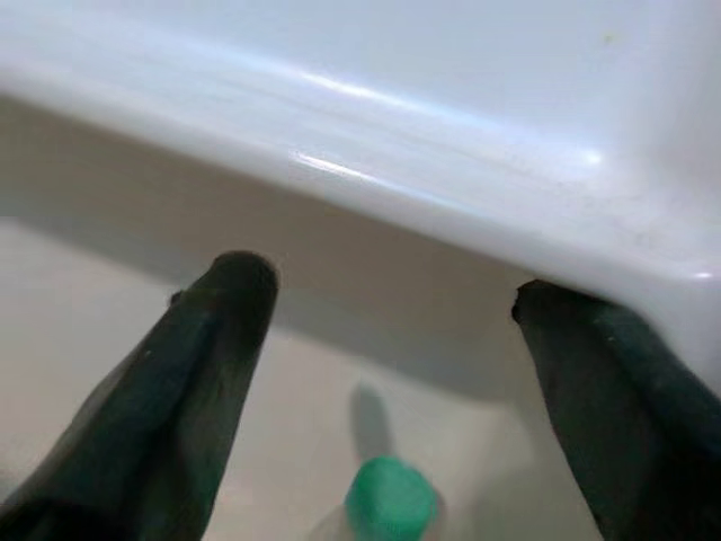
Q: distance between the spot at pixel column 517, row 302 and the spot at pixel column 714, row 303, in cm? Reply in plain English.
Looks like 3.1 centimeters.
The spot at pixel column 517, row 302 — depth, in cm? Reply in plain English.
Its depth is about 8.5 centimeters.
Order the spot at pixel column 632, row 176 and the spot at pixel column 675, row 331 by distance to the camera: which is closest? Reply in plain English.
The closer one is the spot at pixel column 675, row 331.
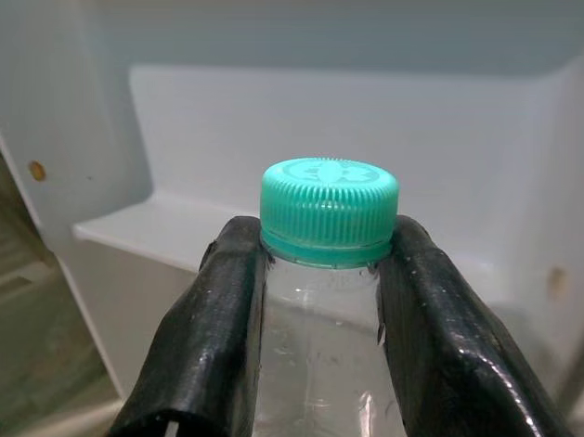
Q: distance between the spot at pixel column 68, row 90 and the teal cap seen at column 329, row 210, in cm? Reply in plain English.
Looks like 28.5 centimeters.
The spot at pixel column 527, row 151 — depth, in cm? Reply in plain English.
Its depth is about 19.1 centimeters.
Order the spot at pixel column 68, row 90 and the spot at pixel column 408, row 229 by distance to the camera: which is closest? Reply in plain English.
The closer one is the spot at pixel column 408, row 229.
